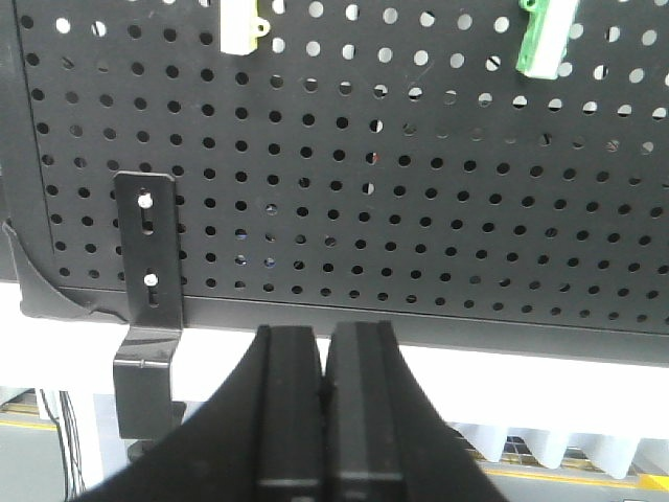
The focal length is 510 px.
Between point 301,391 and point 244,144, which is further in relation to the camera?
point 244,144

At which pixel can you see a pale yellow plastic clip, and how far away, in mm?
(240, 27), 211 mm

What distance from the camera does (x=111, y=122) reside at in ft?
0.800

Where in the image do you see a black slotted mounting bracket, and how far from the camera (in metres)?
[147, 302], 0.282 metres

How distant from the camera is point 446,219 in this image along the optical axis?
0.262m

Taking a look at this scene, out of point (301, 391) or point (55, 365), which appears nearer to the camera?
point (301, 391)

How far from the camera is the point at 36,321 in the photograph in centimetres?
29.1

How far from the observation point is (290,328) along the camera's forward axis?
10.6cm

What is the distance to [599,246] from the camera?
0.267 metres

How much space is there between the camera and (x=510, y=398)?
283mm

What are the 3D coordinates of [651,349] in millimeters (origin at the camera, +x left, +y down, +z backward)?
(-184, 68, -294)

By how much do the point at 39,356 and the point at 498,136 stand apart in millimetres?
264

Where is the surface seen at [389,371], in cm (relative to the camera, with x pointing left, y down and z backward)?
(-1.1, 2.5, -9.1)

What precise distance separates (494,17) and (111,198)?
198 mm

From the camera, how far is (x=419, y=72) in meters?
0.231

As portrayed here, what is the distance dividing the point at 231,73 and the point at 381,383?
7.14 inches

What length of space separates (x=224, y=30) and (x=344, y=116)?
0.064 meters

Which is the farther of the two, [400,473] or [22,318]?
[22,318]

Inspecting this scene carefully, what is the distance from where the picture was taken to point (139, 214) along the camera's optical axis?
0.260m
